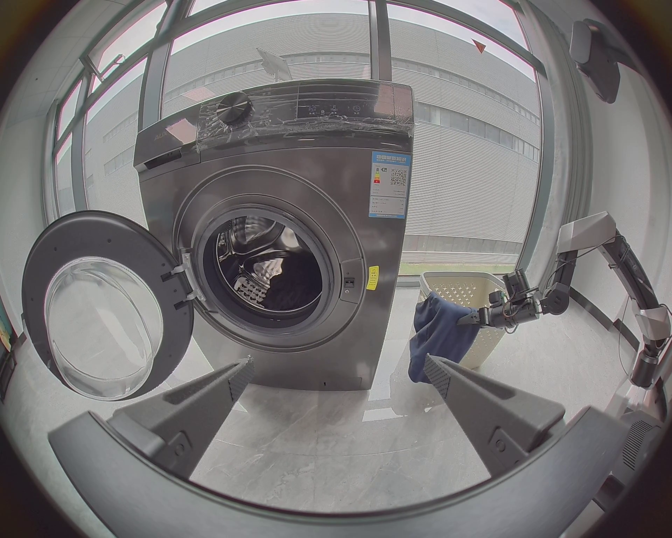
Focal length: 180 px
[request] Between the spot at pixel (430, 180) and the spot at pixel (386, 123), which is nearer the lens?
[reply] the spot at pixel (386, 123)
[request] The spot at pixel (405, 322) and the spot at pixel (277, 168): distance?
[reply] 904 mm
[request] Which one is farther, camera-wise: the spot at pixel (192, 373) or the spot at pixel (384, 227)?
[reply] the spot at pixel (192, 373)
[request] What distance is the spot at pixel (405, 322) from the camera at?
[reply] 900 mm
